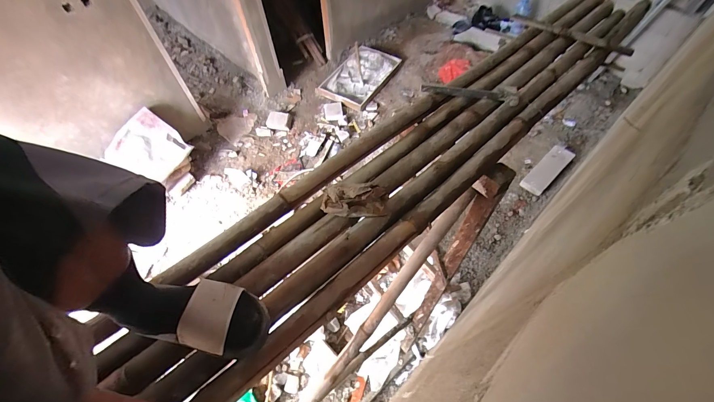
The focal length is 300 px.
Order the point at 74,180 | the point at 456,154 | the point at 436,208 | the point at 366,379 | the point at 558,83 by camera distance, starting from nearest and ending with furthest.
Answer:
the point at 74,180
the point at 436,208
the point at 456,154
the point at 558,83
the point at 366,379

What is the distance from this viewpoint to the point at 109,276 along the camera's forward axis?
36.2cm

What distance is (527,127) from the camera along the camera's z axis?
82.5 cm

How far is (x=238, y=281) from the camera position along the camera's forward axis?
1.913 feet

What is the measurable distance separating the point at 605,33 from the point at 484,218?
85.8 centimetres

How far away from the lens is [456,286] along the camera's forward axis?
7.251 ft

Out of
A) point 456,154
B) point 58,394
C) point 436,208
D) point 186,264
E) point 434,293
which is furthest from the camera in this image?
point 434,293

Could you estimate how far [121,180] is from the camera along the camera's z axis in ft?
0.86

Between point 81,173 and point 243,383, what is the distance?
0.41m

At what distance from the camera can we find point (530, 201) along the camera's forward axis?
8.541 feet

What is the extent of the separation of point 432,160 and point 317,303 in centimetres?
45.1

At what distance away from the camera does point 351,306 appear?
2.25 meters

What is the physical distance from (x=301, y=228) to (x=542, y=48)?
3.369ft

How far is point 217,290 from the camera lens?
52.1cm

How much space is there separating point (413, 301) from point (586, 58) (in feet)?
5.80

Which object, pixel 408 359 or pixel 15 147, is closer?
pixel 15 147

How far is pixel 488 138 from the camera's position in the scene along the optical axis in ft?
2.71

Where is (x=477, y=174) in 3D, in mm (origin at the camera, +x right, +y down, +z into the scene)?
(295, -64, 746)

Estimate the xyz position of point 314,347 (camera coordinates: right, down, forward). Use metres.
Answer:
(-0.284, 0.984, 2.046)

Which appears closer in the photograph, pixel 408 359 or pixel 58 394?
pixel 58 394

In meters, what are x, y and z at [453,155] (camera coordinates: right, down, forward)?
(0.244, -0.115, 0.769)

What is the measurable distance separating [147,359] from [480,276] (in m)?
2.18

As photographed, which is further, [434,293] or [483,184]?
[434,293]
